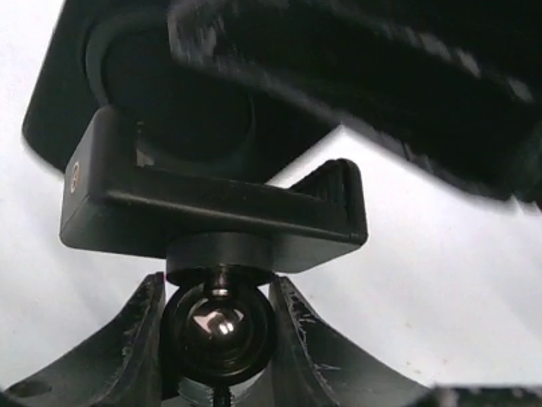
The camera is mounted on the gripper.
From the camera, how far is the spot at pixel x=200, y=136?
1) 3.6 inches 2) 5.7 inches
=> 2
Check the photo: how much farther is the spot at pixel x=48, y=216 than the spot at pixel x=329, y=187?
1) 18.6 inches 2) 6.9 inches 3) 11.3 inches 4) 4.2 inches
=> 2
Let me know the depth of the spot at pixel x=179, y=266.
1) 4.8 inches 2) 8.3 inches
=> 1
Is it the spot at pixel x=193, y=376 or the spot at pixel x=83, y=20 that's closer to the camera?
1) the spot at pixel x=193, y=376 2) the spot at pixel x=83, y=20
=> 1
distance from camera to the spot at pixel x=140, y=114?
1) 1.3 inches 2) 2.7 inches 3) 5.6 inches 4) 0.6 inches
=> 3
Give an estimate of the distance between the spot at pixel x=48, y=216 and the spot at pixel x=140, y=114.
1) 16.3 inches 2) 3.7 inches 3) 34.4 inches 4) 7.7 inches
=> 4
